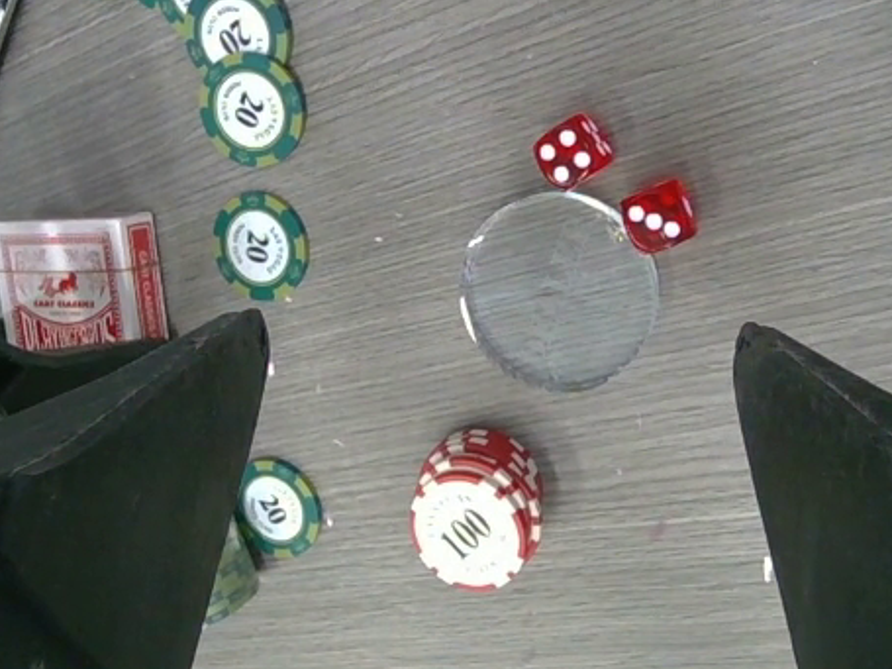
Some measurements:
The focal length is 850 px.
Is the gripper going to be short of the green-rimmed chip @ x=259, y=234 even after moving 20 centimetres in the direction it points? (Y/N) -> N
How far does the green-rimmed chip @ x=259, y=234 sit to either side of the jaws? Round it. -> left 0.09 metres
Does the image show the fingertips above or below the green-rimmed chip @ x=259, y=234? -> below
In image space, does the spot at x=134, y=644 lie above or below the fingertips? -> below
